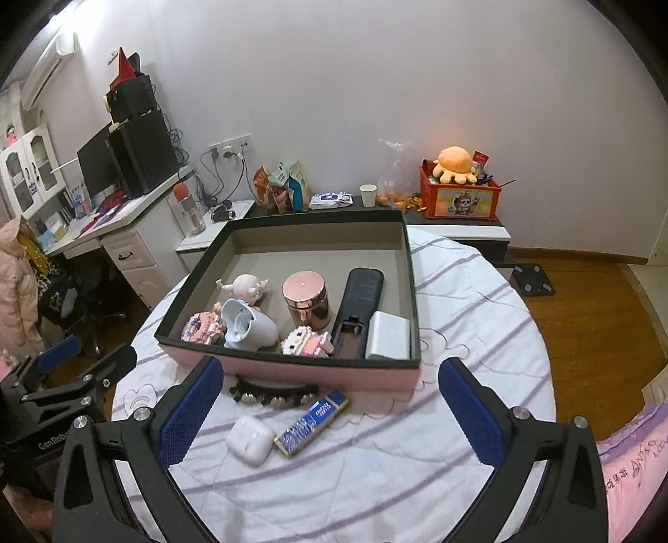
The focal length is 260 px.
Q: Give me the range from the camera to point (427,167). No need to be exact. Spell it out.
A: ninety-one centimetres
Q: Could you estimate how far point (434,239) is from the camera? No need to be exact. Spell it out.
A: thirty-six centimetres
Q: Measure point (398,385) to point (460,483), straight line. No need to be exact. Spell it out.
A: eleven centimetres
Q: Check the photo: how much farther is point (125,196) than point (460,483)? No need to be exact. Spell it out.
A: seventy-eight centimetres
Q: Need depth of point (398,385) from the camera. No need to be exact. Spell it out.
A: twenty centimetres
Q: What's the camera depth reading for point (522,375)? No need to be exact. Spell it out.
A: nineteen centimetres
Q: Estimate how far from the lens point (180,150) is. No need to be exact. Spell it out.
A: one hundred one centimetres
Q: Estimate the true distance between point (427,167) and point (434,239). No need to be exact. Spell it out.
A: seventy-three centimetres
